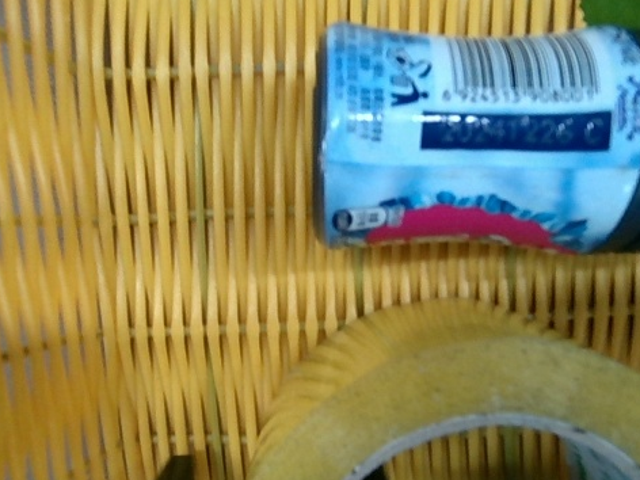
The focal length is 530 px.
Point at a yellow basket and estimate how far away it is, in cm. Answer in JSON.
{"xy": [107, 280], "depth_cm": 15.0}
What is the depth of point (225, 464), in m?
0.16
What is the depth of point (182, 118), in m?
0.14
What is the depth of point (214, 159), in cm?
14.5
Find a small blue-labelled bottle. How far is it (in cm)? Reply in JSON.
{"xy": [583, 140], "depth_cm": 9.7}
